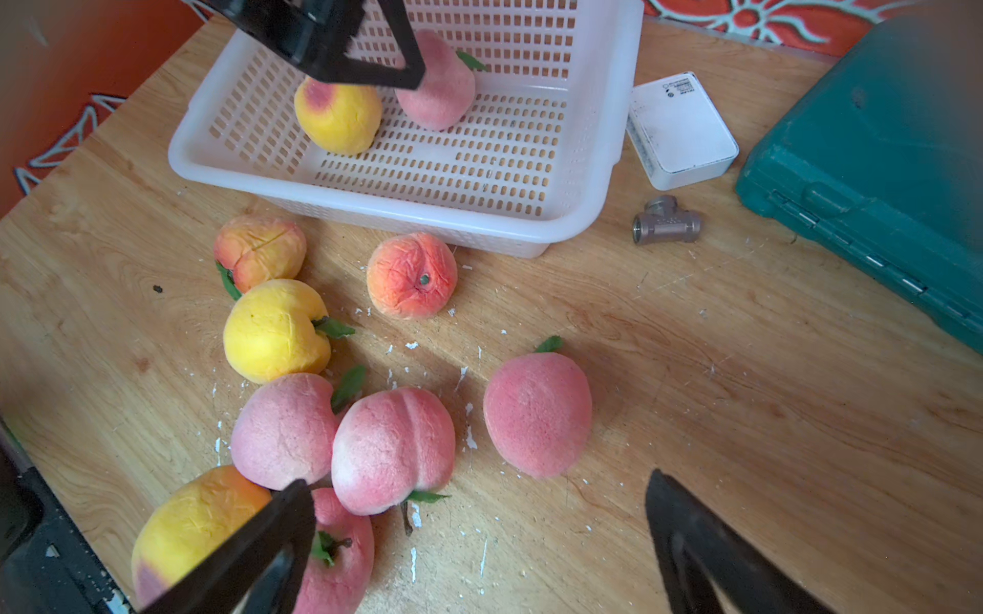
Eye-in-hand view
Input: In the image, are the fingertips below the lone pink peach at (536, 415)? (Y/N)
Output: Y.
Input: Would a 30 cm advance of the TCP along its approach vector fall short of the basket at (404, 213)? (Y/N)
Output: N
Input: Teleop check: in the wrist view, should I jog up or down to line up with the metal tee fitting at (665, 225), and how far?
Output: To line the gripper up with the metal tee fitting at (665, 225) in its own frame, it must move 1.2 cm up.
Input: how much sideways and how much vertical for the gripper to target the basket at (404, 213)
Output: In its own frame, the gripper should go toward the basket at (404, 213) by 5.2 cm left and 3.4 cm up.
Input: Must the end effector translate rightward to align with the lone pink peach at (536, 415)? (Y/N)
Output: Y
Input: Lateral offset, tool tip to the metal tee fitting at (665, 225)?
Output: The horizontal offset in the image from the tool tip to the metal tee fitting at (665, 225) is 15.1 cm right.
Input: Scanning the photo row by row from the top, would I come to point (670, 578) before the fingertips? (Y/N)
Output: N.
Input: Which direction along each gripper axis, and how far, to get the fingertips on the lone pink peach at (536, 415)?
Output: In the end effector's own frame, reaching the lone pink peach at (536, 415) takes a move of 3.2 cm right, 6.2 cm down and 9.4 cm forward.
